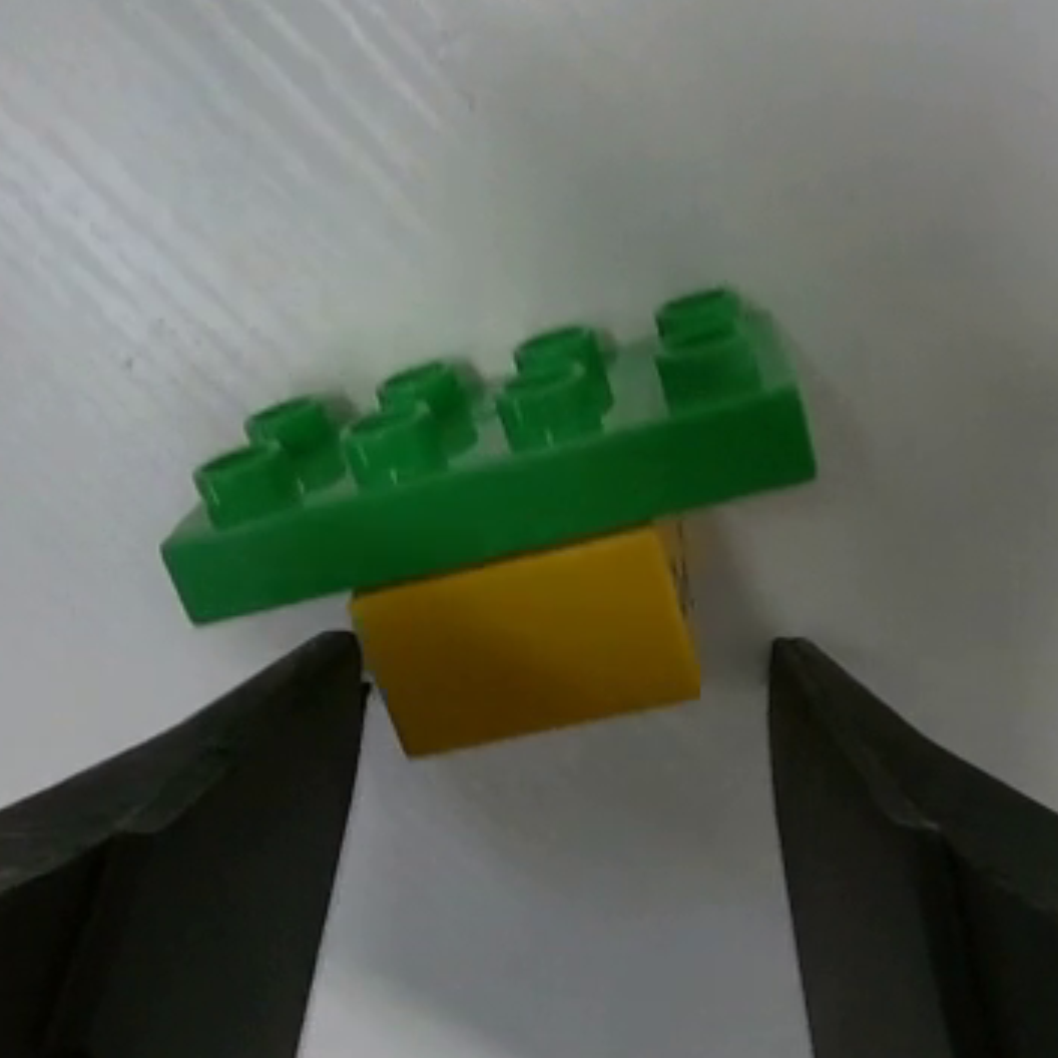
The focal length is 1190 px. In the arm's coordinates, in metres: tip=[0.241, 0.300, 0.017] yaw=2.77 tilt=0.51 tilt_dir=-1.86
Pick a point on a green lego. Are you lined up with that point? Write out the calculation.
Green lego: at (491, 461)
Going straight down, the gripper lands at: (562, 654)
Gap right in the image ~ -0.004 m
Gap up in the image ~ 0.035 m
Image right, in the arm's axes = (cos(yaw), sin(yaw)) = (cos(2.77), sin(2.77)) = (-0.932, 0.363)
Image up, in the arm's axes = (-sin(yaw), cos(yaw)) = (-0.363, -0.932)
Move = gap right * image right + gap up * image up = -0.004 * (-0.932, 0.363) + 0.035 * (-0.363, -0.932) = (-0.009, -0.034) m
Target = tip + move = (0.241, 0.300) + (-0.009, -0.034) = (0.232, 0.266) m
Distance to move = sqrt((-0.009)**2 + (-0.034)**2) = 0.035 m
Lined up (within 0.02 m)? 0.035 >= 0.02, so no
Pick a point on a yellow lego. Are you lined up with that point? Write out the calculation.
Yellow lego: at (527, 641)
Going straight down, the gripper lands at: (562, 654)
Gap right in the image ~ -0.001 m
Gap up in the image ~ 0.017 m
Image right, in the arm's axes = (cos(yaw), sin(yaw)) = (cos(2.77), sin(2.77)) = (-0.932, 0.363)
Image up, in the arm's axes = (-sin(yaw), cos(yaw)) = (-0.363, -0.932)
Move = gap right * image right + gap up * image up = -0.001 * (-0.932, 0.363) + 0.017 * (-0.363, -0.932) = (-0.005, -0.016) m
Target = tip + move = (0.241, 0.300) + (-0.005, -0.016) = (0.236, 0.284) m
Distance to move = sqrt((-0.005)**2 + (-0.016)**2) = 0.017 m
Lined up (within 0.02 m)? 0.017 < 0.02, so yes
